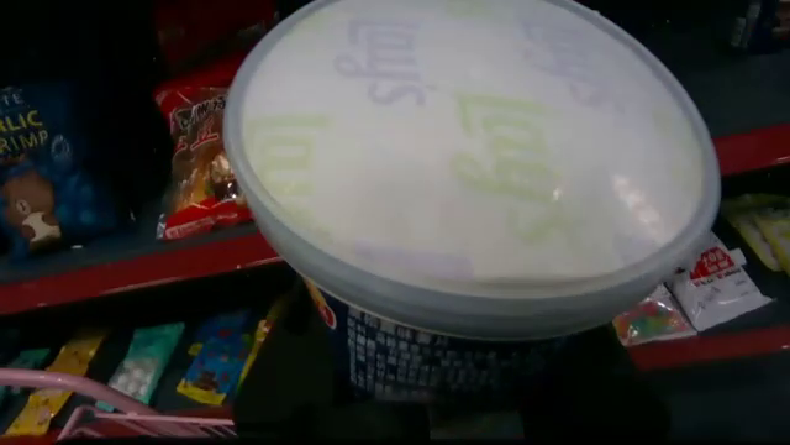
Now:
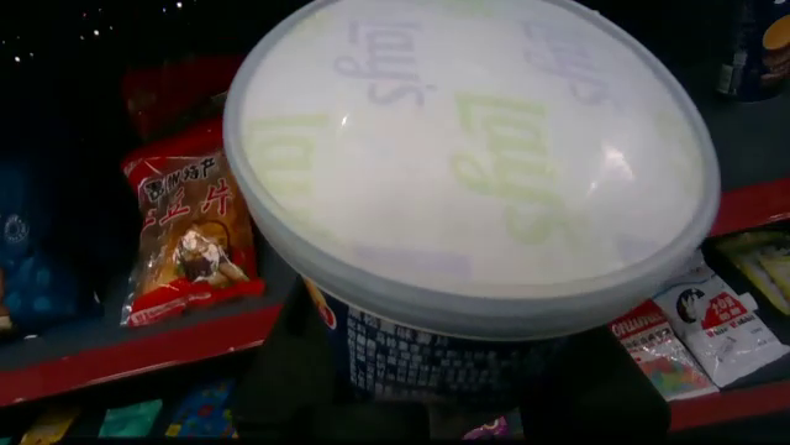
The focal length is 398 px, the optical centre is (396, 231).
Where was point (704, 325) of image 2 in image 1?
[692, 276]
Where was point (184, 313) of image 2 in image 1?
[213, 229]
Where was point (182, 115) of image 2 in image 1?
[209, 49]
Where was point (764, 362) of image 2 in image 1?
[744, 311]
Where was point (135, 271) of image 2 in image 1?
[168, 191]
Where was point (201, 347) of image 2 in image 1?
[229, 259]
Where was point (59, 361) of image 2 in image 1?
[104, 266]
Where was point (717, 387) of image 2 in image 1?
[696, 331]
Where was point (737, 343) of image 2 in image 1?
[721, 293]
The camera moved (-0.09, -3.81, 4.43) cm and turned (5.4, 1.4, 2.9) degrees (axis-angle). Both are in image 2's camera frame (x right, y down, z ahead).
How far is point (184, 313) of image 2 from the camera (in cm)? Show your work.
In image 1: (213, 229)
Lens distortion: small
With the camera's turn undone = (213, 229) rotated by (-5.4, -1.4, -2.9) degrees = (201, 276)
Disparity in y = 276 − 313 = -37 px
Pixels from centre = 276 − 231 = 45 px
Depth = (focal length × move down − pixels from centre × move ahead) ÷ disparity = (398 × (-3.81) − 45 × 4.43) ÷ (-37) = (-1516.38 − 199.35) ÷ (-37) = -1715.73 ÷ (-37) = 46.4 cm
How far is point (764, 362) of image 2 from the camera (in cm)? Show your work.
In image 1: (744, 311)
Lens distortion: small
With the camera's turn undone = (744, 311) rotated by (-5.4, -1.4, -2.9) degrees = (739, 331)
Disparity in y = 331 − 362 = -31 px
Pixels from centre = 331 − 231 = 100 px
Depth = (focal length × move down − pixels from centre × move ahead) ÷ disparity = (398 × (-3.81) − 100 × 4.43) ÷ (-31) = (-1516.38 − 443) ÷ (-31) = -1959.38 ÷ (-31) = 63.2 cm
